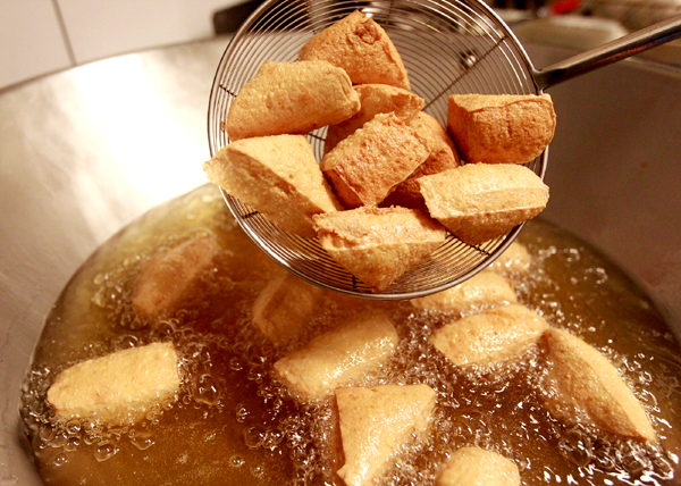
Let me know the depth of the fried tofu cube at x=275, y=179.
Answer: 29.1cm.
I want to know how far point x=266, y=415 is from the camera.
Answer: 30.6cm.
How far from the camera would you say point x=472, y=328 is?
Answer: 33.2cm.
please estimate depth for point x=246, y=335
Answer: 34.4cm.
From where this photo was taken, how far away is point x=40, y=127?
Answer: 37.6cm.
Can you measure point x=266, y=415 to the fried tofu cube at x=275, y=179?
Answer: 12.2cm.
Roughly how far is point x=472, y=328 from point x=246, y=335 in the actual scene?
Answer: 13.0cm.
